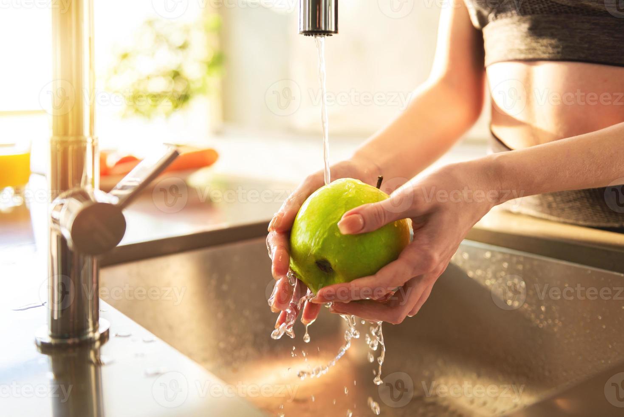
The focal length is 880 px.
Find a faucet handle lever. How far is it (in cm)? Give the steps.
Location: (142, 176)
Endpoints: (113, 202), (175, 147)
Apparent span = sqrt((175 - 113)^2 + (202 - 147)^2) = 83 px
Physical span ≈ 5.1 cm
Distance from the camera = focal length * physical span / apparent span = 880 * 5.1 / 83 = 54.1 cm
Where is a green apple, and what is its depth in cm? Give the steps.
Location: (336, 247)
Endpoints: (290, 258), (405, 219)
Apparent span = sqrt((405 - 290)^2 + (258 - 219)^2) = 121 px
Physical span ≈ 8.3 cm
Distance from the camera = focal length * physical span / apparent span = 880 * 8.3 / 121 = 60.4 cm
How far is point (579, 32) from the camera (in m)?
0.783
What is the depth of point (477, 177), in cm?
61.7
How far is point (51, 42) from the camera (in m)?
0.560
